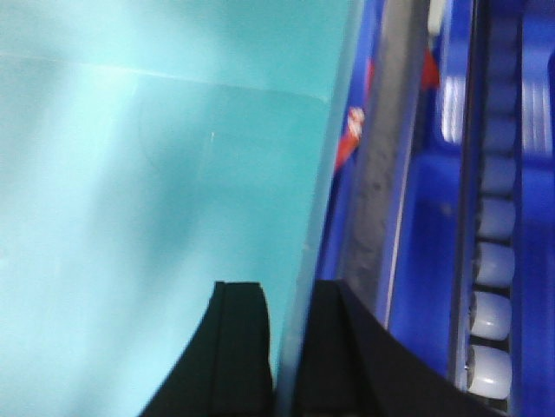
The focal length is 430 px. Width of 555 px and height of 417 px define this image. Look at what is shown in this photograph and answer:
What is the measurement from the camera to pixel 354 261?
270 mm

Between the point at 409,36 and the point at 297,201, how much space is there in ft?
0.68

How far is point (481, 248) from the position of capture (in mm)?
306

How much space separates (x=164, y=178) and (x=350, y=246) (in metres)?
0.12

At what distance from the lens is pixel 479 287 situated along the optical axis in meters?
0.30

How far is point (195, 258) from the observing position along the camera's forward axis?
0.717 ft

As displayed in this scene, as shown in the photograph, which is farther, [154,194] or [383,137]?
[383,137]

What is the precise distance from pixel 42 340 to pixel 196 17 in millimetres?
176

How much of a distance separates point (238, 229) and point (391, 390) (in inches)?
6.14

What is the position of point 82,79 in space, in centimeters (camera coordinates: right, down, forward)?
(-10.9, -6.4, 24.3)

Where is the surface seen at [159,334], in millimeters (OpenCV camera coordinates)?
(-58, 70, 215)

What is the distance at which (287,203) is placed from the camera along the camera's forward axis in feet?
0.76

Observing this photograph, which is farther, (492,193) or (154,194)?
(492,193)

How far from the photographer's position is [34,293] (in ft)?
0.70

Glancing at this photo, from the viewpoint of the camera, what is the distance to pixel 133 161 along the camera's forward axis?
22.7 cm

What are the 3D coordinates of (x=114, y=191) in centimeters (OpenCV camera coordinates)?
(-8.5, -0.1, 22.4)

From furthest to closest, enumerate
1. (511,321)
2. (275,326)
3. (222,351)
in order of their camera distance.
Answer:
(511,321) > (275,326) > (222,351)

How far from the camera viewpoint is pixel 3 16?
0.753 feet

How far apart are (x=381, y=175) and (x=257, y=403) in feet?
0.81

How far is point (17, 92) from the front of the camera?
0.792 ft

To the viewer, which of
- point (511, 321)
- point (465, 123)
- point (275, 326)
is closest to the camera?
point (275, 326)

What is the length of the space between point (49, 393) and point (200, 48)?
7.39 inches

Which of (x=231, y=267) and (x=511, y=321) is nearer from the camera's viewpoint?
(x=231, y=267)
